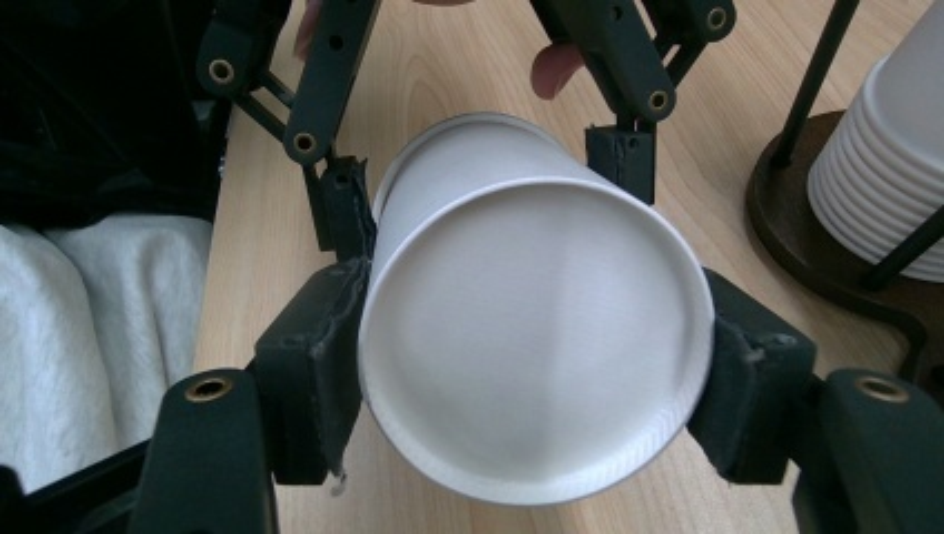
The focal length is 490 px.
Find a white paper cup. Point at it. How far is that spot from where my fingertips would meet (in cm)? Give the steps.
Where the fingertips would meet: at (509, 295), depth ≈ 11.2 cm
White paper cup: at (535, 348), depth ≈ 7.4 cm
Ahead = object depth - fingertip depth = 7.4 - 11.2 = -3.8 cm
Right of the fingertips ≈ 0.1 cm
Down from the fingertips ≈ 0.6 cm
Distance = sqrt(ahead^2 + right^2 + down^2) = sqrt((-3.8)^2 + 0.1^2 + 0.6^2) = 3.8 cm
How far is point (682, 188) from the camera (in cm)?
22.9
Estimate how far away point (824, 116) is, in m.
0.223
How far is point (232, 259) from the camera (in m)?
0.252
